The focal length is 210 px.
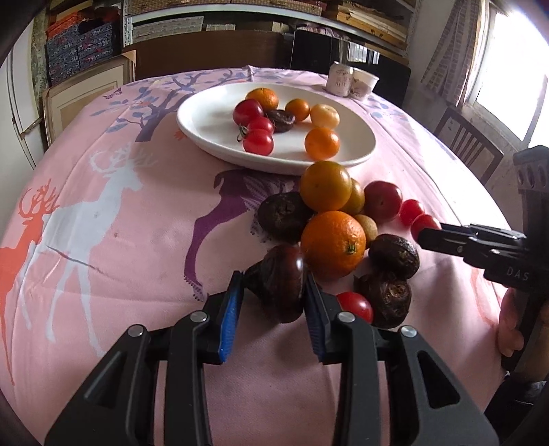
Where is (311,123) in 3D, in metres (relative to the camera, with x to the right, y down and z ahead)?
(0.058, -0.151, 0.281)

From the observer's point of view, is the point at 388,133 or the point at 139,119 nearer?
the point at 139,119

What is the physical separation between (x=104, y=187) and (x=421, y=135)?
596mm

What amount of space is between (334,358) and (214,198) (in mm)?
151

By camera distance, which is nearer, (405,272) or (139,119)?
(405,272)

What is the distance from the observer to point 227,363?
0.331 ft

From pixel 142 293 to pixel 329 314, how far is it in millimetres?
116

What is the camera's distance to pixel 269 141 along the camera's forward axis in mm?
193

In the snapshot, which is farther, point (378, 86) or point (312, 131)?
point (378, 86)

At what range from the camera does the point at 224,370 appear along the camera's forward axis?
98mm

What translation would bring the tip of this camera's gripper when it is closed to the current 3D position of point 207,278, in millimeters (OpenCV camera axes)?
(-43, 0, 2)

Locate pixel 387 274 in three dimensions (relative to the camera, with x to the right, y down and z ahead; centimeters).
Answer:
(7.9, 3.3, 12.6)

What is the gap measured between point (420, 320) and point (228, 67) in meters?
1.264

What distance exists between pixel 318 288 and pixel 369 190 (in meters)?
0.116

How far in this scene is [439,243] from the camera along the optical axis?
12.5 centimetres

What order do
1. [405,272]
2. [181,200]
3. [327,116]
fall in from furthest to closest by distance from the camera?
[327,116] > [181,200] > [405,272]

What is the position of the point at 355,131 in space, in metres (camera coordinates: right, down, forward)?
(0.119, -0.134, 0.262)

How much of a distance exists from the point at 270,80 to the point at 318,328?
54.8 centimetres

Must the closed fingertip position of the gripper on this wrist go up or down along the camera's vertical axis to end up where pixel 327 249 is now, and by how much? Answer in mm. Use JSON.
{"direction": "up", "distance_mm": 21}

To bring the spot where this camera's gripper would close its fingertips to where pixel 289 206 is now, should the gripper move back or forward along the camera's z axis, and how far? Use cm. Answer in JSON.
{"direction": "forward", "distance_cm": 2.4}

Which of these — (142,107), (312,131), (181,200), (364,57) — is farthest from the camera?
(364,57)

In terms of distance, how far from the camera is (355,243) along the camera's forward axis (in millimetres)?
120

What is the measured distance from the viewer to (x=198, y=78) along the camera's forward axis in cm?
41.2

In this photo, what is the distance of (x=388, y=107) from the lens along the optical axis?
1.494 feet

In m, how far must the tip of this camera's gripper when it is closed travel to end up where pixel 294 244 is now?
0.036

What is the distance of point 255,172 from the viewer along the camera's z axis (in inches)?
7.78

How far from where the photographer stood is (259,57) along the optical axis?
89.3 cm
